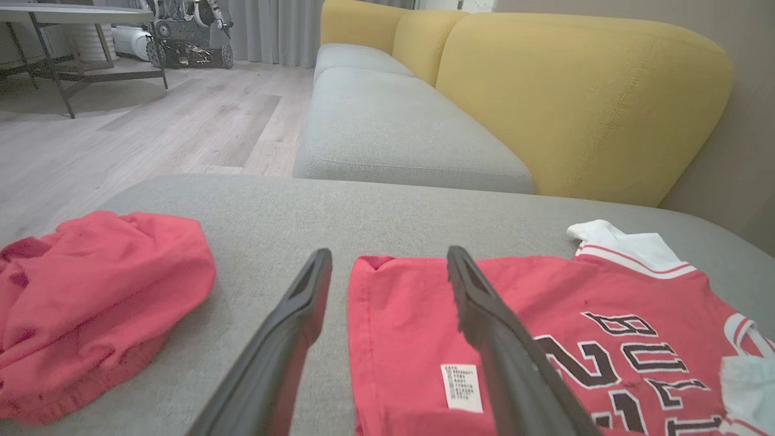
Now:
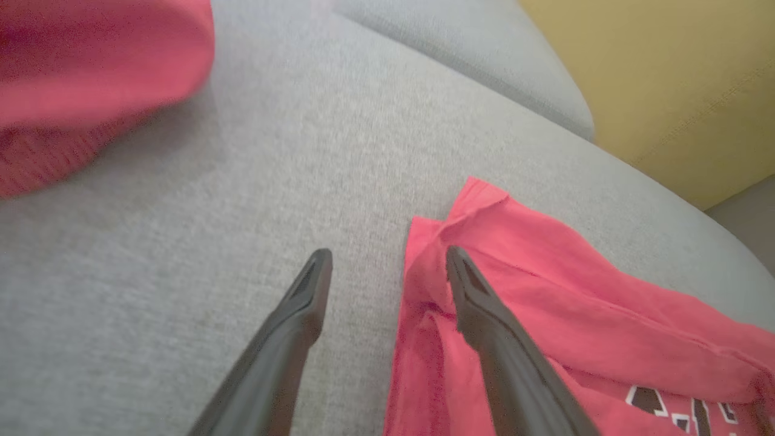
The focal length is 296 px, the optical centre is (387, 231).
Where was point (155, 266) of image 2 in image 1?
[206, 398]
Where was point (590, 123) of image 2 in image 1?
[523, 171]
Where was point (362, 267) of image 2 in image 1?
[326, 362]
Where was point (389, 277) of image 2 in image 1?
[345, 363]
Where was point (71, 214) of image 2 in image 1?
[156, 382]
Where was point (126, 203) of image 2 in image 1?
[184, 366]
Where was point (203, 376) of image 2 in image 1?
out of view
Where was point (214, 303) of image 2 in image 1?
hidden
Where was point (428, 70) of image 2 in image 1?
[362, 199]
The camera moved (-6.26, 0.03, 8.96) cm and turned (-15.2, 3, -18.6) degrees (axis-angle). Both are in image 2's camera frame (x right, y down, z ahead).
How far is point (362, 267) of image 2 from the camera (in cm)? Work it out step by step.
Match in image 1: (326, 362)
Lens distortion: small
Without the rotation = (326, 362) rotated by (15.2, -3, 18.6) degrees = (290, 252)
Parallax in x = 290 - 362 = -72 px
Pixels from centre = 290 - 387 = -97 px
Depth = (focal length * move right - pixels from centre * move ahead) / parallax = (296 * (-6.26) - (-97) * 8.96) / (-72) = (-1852.96 - (-869.12)) / (-72) = -983.84 / (-72) = 13.7 cm
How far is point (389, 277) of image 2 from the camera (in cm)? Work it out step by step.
Match in image 1: (345, 363)
Lens distortion: small
Without the rotation = (345, 363) rotated by (15.2, -3, 18.6) degrees = (307, 258)
Parallax in x = 307 - 389 = -82 px
Pixels from centre = 307 - 387 = -80 px
Depth = (focal length * move right - pixels from centre * move ahead) / parallax = (296 * (-6.26) - (-80) * 8.96) / (-82) = (-1852.96 - (-716.8)) / (-82) = -1136.16 / (-82) = 13.9 cm
